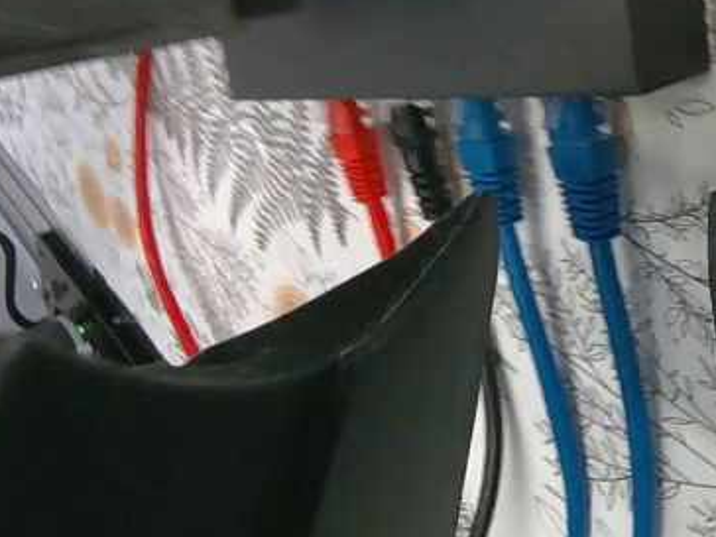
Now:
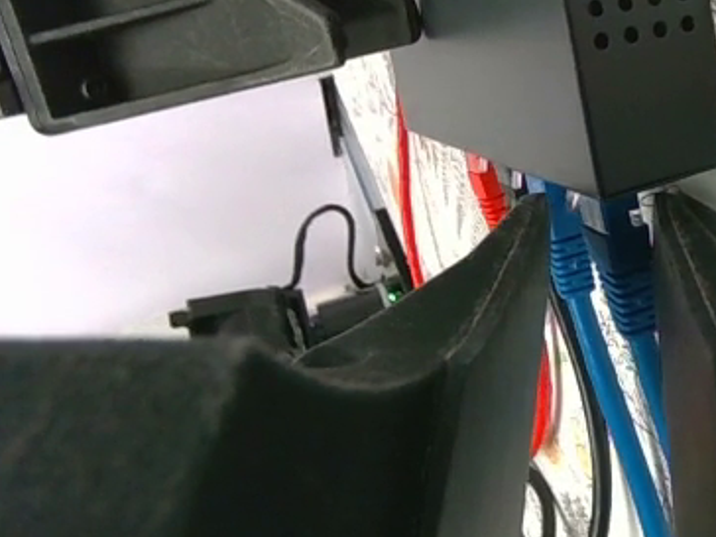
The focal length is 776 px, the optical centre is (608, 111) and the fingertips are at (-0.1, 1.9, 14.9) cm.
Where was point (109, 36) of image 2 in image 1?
out of view
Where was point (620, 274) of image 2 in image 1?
[593, 181]
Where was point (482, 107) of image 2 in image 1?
[399, 54]
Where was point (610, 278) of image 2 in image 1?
[581, 187]
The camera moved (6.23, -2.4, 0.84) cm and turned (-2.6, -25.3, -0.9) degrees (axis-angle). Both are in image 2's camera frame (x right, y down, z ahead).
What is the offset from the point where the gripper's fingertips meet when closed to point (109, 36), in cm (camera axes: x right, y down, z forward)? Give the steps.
In image 1: out of view, so can't triangulate
Depth by eye ≈ 19.6 cm
Right of the camera ≈ -12.8 cm
Down from the camera ≈ -1.9 cm
From the fingertips = (right, down, depth) − fingertips = (-12.8, -1.9, 19.6) − (-0.1, 1.9, 14.9) = (-12.7, -3.8, 4.7) cm
Between the fingers? no
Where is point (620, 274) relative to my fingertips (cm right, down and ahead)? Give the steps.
In image 1: (593, 181)
Lens distortion: small
Corrected for the turn = (593, 181) rotated by (2.6, 25.3, 0.9) degrees = (955, 153)
Shift in x = 955 − 620 = 335 px
Pixels from centre = 955 − 608 = 347 px
Depth = (focal length × move right − pixels from centre × move ahead) / shift = (776 × 6.23 − 347 × 0.84) / 335 = (4834.48 − 291.48) / 335 = 4543 / 335 = 13.6 cm
Right of the camera = (x − centre x) × depth / focal length = (620 − 608) × 13.6 / 776 = 0.2 cm
Down from the camera = (y − centre y) × depth / focal length = (274 − 111) × 13.6 / 776 = 2.9 cm
From the fingertips = (right, down, depth) − fingertips = (0.2, 2.9, 13.6) − (-0.1, 1.9, 14.9) = (0.3, 1.0, -1.3) cm
Between the fingers? yes
